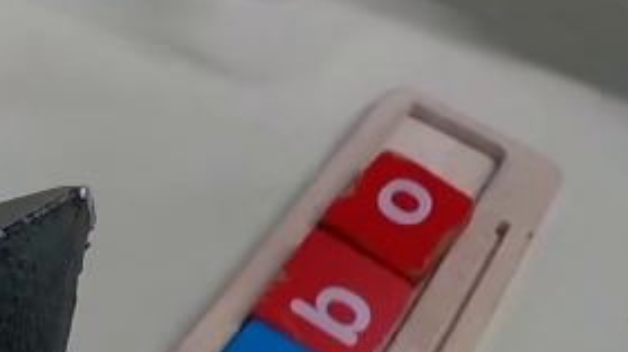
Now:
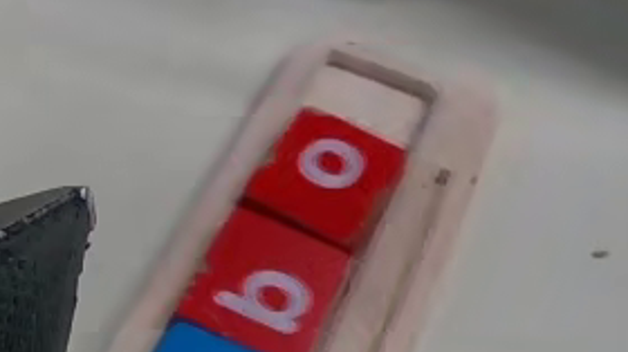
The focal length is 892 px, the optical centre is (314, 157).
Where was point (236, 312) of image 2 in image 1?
[306, 320]
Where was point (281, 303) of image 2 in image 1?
[347, 318]
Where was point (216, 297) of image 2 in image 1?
[290, 303]
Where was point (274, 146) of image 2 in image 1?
[355, 181]
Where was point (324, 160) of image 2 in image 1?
[398, 198]
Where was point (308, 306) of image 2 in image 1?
[370, 324]
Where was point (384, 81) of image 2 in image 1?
[458, 137]
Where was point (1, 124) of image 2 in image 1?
[116, 130]
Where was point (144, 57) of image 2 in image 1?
[247, 88]
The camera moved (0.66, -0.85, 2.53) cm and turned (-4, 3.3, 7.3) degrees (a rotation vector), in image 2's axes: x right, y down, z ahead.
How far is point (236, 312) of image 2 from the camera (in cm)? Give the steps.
In image 1: (306, 320)
Lens distortion: small
With the camera's turn undone = (306, 320) rotated by (4, -3.3, -7.3) degrees = (272, 260)
Shift in y = 260 - 312 = -52 px
Pixels from centre = 260 - 157 = 103 px
Depth = (focal length * move down - pixels from centre * move ahead) / shift = (892 * (-0.85) - 103 * 2.53) / (-52) = (-758.2 - 260.59) / (-52) = -1018.79 / (-52) = 19.6 cm
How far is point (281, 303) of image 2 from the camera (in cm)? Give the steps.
In image 1: (347, 318)
Lens distortion: small
With the camera's turn undone = (347, 318) rotated by (4, -3.3, -7.3) degrees = (312, 252)
Shift in y = 252 - 303 = -51 px
Pixels from centre = 252 - 157 = 95 px
Depth = (focal length * move down - pixels from centre * move ahead) / shift = (892 * (-0.85) - 95 * 2.53) / (-51) = (-758.2 - 240.35) / (-51) = -998.55 / (-51) = 19.6 cm
